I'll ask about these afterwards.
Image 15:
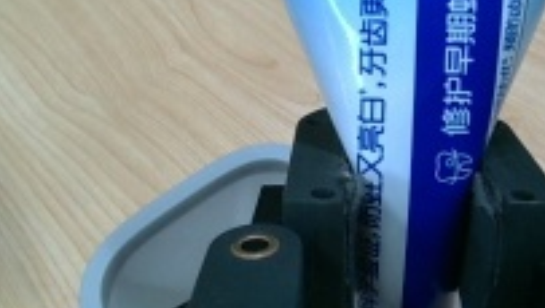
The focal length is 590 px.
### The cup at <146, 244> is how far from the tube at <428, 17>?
0.12 m.

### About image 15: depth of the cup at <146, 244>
0.17 m.

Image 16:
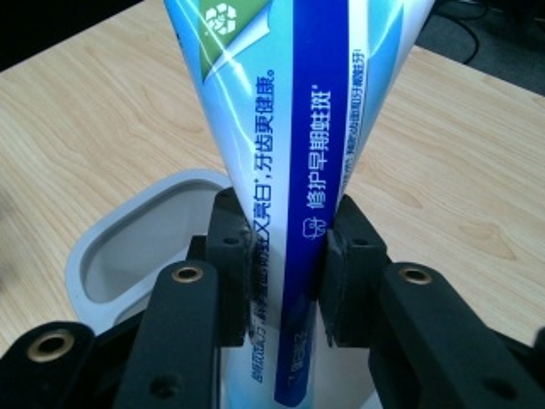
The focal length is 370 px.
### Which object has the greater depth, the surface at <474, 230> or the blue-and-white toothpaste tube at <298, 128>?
The surface at <474, 230>.

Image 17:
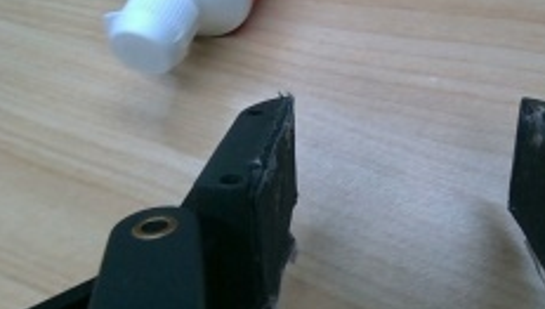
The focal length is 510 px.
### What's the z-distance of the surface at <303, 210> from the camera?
0.12 m.

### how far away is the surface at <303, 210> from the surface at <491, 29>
0.07 m.

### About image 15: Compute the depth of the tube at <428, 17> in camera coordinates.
0.07 m.

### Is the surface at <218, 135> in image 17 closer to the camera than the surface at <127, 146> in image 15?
Yep.

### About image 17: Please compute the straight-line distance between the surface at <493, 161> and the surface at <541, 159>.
0.04 m.

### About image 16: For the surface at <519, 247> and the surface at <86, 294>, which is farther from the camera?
The surface at <519, 247>.

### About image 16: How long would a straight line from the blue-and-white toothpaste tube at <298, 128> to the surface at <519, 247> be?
0.25 m.

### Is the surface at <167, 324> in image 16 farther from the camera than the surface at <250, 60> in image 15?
Nope.

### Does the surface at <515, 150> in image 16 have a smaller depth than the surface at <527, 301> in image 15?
Nope.

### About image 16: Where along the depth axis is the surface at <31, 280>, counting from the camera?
0.25 m.

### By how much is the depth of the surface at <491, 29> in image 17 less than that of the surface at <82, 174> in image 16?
0.17 m.

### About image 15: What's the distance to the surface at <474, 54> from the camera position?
0.07 m.

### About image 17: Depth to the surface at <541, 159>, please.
0.08 m.

